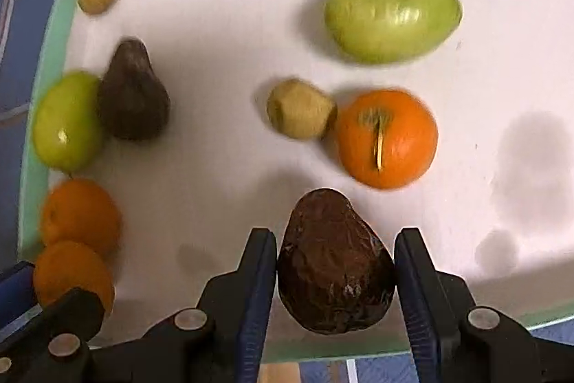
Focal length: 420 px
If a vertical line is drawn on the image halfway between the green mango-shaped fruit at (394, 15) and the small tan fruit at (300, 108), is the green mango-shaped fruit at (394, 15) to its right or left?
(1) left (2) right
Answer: (2) right
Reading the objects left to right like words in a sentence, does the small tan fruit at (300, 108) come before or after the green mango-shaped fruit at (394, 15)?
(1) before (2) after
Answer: (1) before
